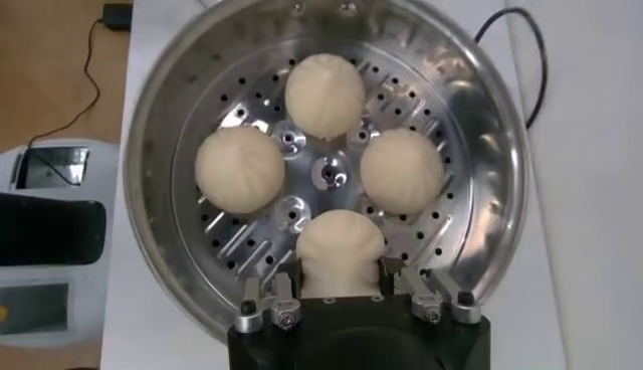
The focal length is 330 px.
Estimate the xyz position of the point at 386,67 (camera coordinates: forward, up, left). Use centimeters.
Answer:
(33.4, 12.5, -6.3)

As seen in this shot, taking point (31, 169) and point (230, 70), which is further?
point (31, 169)

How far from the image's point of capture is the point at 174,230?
0.276m

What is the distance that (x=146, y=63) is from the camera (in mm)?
477

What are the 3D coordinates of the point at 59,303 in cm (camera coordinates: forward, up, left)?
(83.4, -28.4, 67.4)

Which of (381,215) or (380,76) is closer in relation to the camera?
(381,215)

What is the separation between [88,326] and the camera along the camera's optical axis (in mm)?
838

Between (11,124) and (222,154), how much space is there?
136.1cm

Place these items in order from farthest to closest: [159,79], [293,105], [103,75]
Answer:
[103,75], [293,105], [159,79]

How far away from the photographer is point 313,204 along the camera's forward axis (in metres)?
0.304

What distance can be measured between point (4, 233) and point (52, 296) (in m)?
0.219

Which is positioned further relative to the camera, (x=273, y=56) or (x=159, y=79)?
(x=273, y=56)

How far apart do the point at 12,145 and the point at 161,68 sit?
1.298 meters

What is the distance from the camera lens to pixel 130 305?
41.0 cm

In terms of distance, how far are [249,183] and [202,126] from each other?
0.090 m

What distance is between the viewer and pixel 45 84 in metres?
1.190

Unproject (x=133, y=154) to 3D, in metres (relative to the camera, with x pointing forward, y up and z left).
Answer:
(0.234, 0.026, 0.136)

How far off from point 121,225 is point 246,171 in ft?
0.891

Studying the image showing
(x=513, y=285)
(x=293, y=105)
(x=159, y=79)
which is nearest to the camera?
(x=159, y=79)

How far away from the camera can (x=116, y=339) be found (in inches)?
15.72

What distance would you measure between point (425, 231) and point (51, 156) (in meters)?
1.094

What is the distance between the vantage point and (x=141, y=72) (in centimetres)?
47.3

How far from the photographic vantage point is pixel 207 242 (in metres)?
0.289
